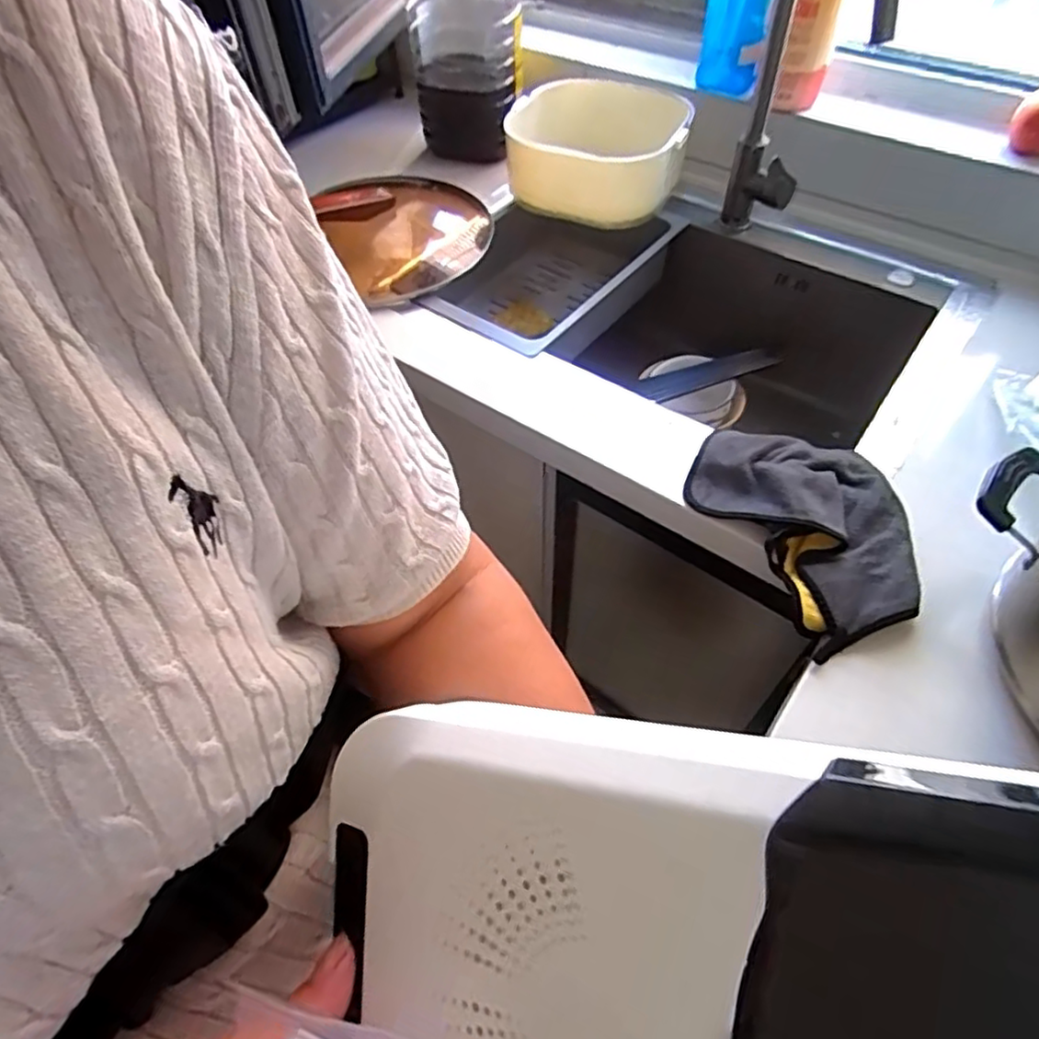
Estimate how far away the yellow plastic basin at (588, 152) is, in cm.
96.9
